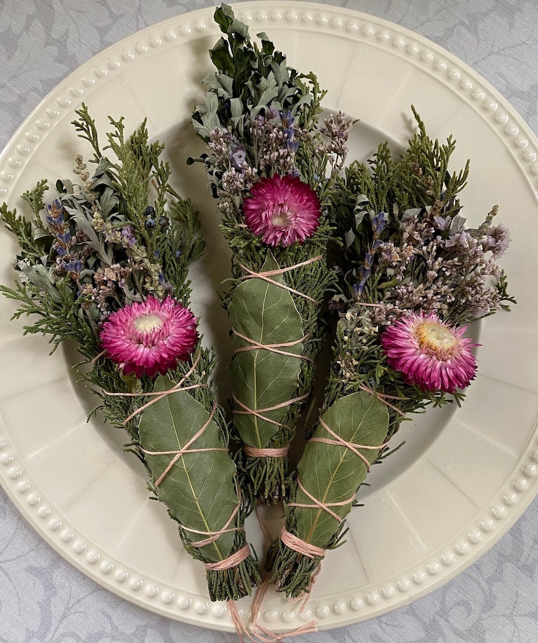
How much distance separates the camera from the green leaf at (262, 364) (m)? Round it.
approximately 0.34 meters
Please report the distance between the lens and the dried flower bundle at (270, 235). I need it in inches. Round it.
approximately 13 inches
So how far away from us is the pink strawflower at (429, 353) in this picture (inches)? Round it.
approximately 12 inches
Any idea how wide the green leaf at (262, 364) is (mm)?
approximately 29 millimeters
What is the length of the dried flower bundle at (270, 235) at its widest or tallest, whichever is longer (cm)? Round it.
approximately 21 centimeters
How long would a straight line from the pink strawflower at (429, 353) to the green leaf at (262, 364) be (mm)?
approximately 77 millimeters
